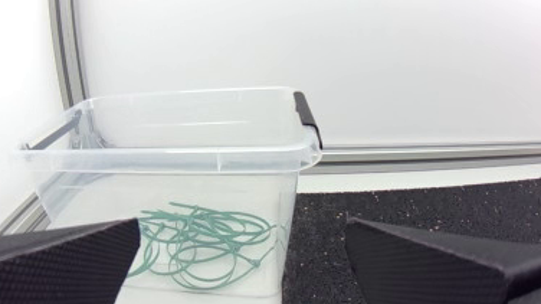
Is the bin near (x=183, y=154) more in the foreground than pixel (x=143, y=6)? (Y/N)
Y.
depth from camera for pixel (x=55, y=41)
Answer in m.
Approximately 0.450 m.
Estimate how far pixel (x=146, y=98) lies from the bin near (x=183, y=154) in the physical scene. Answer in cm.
Approximately 20.3 cm.
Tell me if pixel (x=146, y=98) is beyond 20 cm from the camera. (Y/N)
Y.
